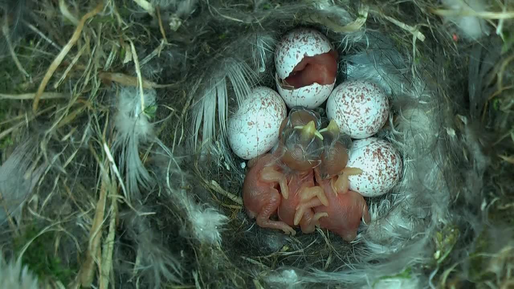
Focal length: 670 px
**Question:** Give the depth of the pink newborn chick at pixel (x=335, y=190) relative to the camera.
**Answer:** 139 millimeters.

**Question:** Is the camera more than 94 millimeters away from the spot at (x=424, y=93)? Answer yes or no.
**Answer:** Yes.

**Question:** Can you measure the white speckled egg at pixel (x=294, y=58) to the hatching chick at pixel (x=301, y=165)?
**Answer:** 22 millimeters.

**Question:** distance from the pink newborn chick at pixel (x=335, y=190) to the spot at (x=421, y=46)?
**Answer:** 34 millimeters.

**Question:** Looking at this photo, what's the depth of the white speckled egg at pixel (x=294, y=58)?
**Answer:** 135 millimeters.

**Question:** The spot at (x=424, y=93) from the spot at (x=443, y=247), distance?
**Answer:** 31 millimeters.

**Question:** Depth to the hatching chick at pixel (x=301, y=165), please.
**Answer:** 137 millimeters.

